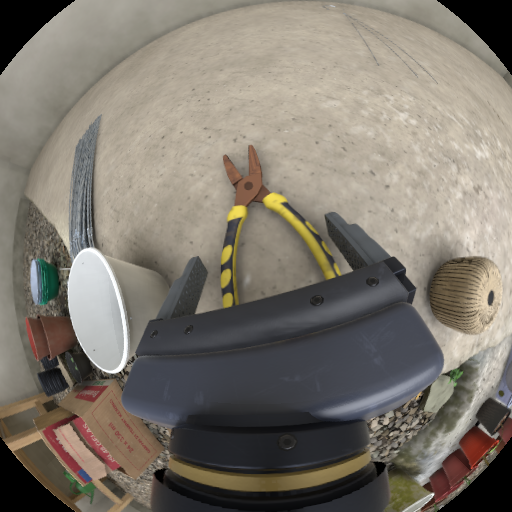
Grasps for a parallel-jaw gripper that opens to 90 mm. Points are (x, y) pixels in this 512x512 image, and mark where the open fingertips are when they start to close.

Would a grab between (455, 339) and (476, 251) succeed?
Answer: Yes

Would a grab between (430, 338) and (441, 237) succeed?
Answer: No

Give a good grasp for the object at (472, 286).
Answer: [[456, 338], [471, 247]]

